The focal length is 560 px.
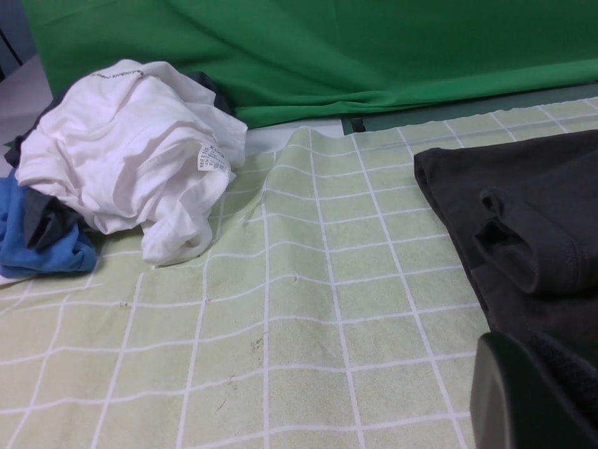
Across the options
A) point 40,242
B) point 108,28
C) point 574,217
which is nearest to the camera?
point 574,217

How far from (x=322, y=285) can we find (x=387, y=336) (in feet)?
0.21

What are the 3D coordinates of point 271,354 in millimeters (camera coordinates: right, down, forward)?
(-16, 77, 333)

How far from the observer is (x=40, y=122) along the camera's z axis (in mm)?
493

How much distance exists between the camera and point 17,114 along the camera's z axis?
81.0cm

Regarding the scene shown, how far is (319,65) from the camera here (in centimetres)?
62.3

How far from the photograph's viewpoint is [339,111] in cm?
62.7

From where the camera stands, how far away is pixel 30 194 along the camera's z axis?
1.456 ft

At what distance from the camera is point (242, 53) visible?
0.62 m

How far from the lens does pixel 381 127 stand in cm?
59.6

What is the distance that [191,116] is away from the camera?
480 mm

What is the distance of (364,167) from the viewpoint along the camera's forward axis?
20.73 inches

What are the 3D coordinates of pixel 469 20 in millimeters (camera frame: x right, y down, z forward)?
(182, -216, 603)

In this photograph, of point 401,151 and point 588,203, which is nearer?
point 588,203

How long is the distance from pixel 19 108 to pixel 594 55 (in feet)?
2.50

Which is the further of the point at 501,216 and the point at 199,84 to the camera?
the point at 199,84

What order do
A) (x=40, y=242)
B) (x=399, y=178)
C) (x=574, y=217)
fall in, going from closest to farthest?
(x=574, y=217), (x=40, y=242), (x=399, y=178)

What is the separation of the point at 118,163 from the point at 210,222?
87mm

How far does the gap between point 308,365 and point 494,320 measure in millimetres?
108

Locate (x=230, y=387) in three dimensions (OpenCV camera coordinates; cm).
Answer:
(-3.9, 9.2, 31.8)

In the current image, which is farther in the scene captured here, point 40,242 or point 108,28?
point 108,28

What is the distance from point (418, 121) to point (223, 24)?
0.23m

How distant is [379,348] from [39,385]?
206 millimetres
